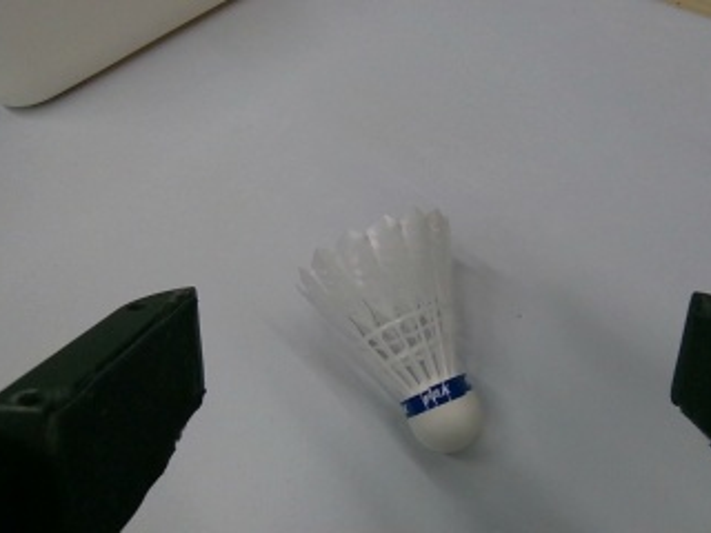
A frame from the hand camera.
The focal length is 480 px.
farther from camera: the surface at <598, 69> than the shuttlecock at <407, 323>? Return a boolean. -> true
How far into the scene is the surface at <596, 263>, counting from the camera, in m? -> 0.199 m
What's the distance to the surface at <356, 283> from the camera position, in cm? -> 16.2 cm
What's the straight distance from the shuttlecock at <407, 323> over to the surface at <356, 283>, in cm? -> 2.2 cm
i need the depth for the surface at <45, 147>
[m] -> 0.306 m
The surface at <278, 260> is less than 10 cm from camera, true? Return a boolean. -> false
